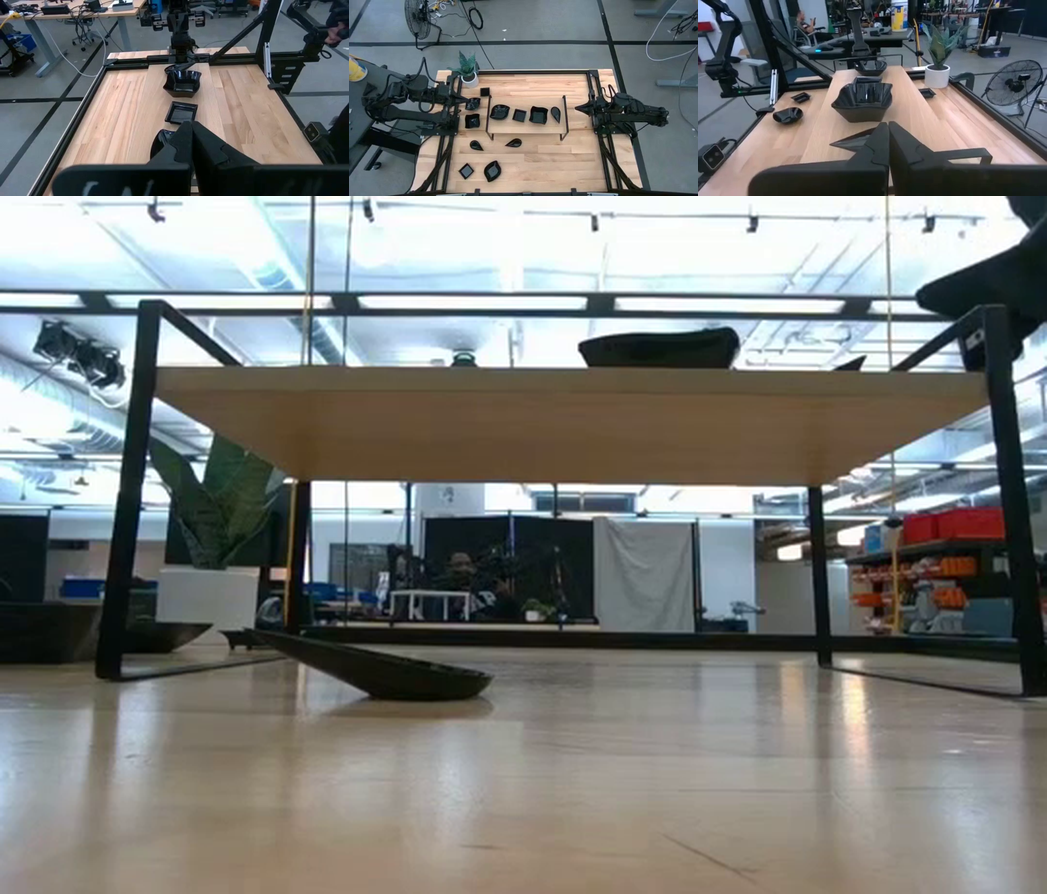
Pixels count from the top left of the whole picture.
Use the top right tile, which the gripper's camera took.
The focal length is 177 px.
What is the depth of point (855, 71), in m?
0.51
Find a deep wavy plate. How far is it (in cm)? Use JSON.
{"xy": [863, 100], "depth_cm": 29.3}
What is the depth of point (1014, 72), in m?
1.79
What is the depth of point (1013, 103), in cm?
189.7
